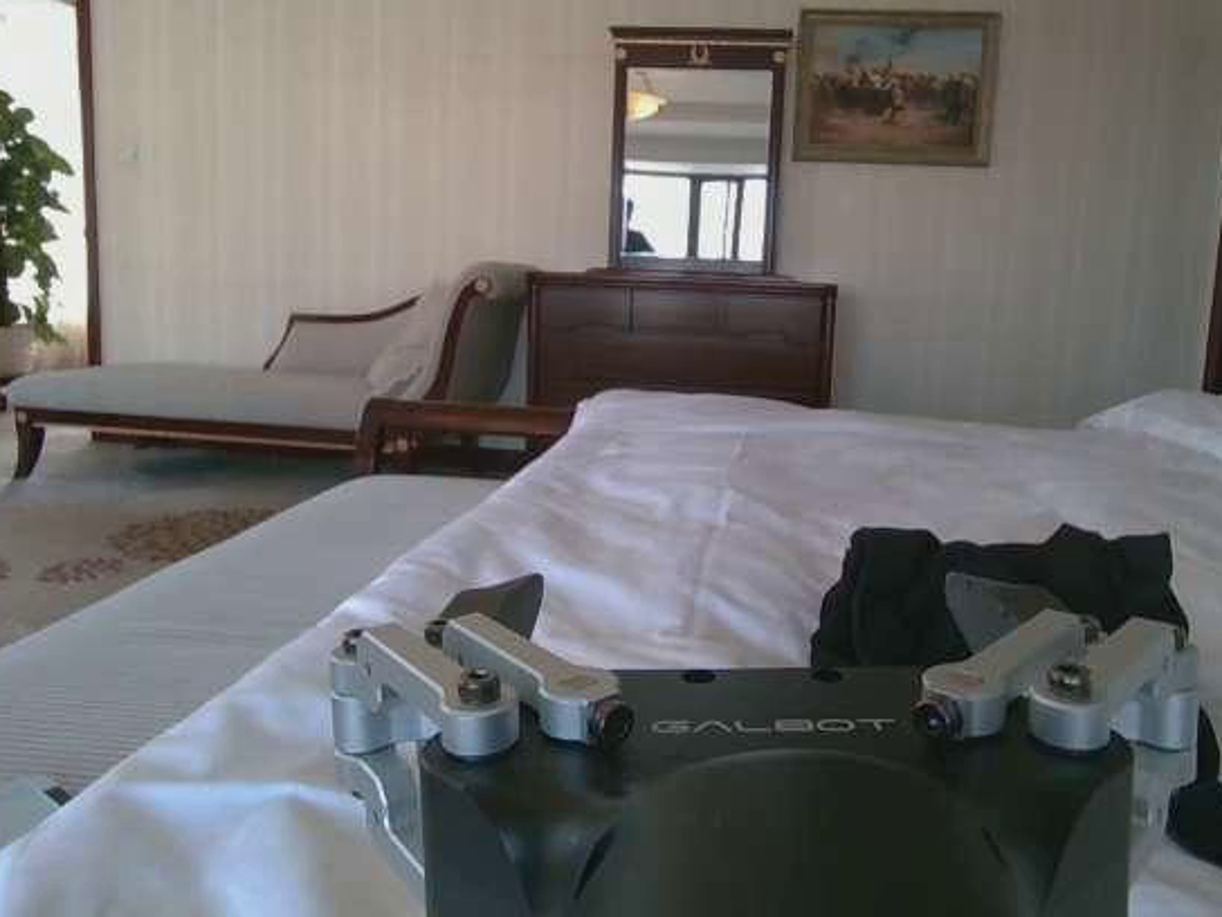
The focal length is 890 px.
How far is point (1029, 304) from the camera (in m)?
3.599
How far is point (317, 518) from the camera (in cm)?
147.7
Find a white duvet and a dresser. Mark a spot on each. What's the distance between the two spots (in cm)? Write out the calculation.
White duvet: at (686, 522), depth ≈ 90.7 cm
Dresser: at (607, 327), depth ≈ 326.5 cm
Gap across the image ≈ 48.8 cm
Depth gap = 326.5 − 90.7 = 235.8 cm
Total distance = √(gap across the image² + depth gap²) = √(48.8² + 235.8²) = 240.8 cm
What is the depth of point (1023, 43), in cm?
348.4
